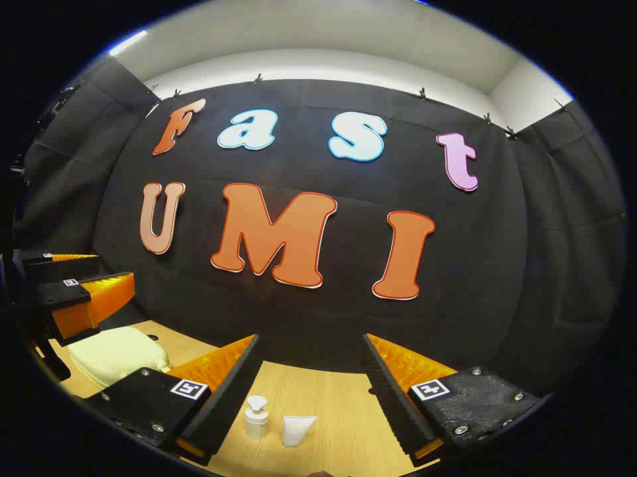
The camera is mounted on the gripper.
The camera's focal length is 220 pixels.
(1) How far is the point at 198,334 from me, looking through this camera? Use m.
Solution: Close to 0.633 metres.
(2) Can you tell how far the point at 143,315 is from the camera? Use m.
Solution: Depth: 0.638 metres.
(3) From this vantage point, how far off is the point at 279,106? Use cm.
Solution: Depth: 61.9 centimetres.
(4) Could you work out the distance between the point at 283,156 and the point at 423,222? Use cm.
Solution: Approximately 47.5 centimetres.
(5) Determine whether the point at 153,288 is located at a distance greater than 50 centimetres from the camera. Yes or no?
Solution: Yes.
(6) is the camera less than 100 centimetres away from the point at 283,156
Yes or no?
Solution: Yes.
